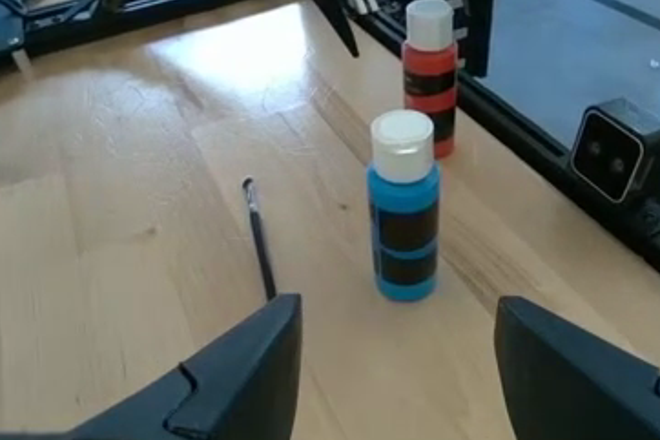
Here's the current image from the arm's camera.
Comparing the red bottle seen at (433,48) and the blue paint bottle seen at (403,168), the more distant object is the red bottle.
